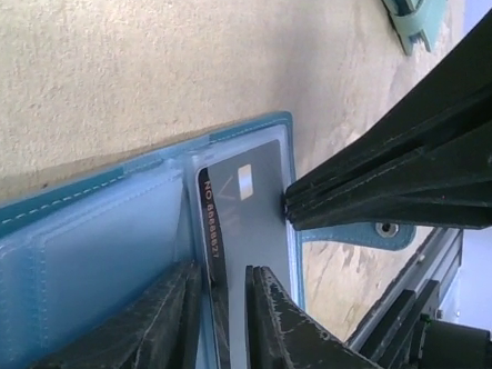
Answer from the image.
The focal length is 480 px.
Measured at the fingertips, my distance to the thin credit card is 3 cm.
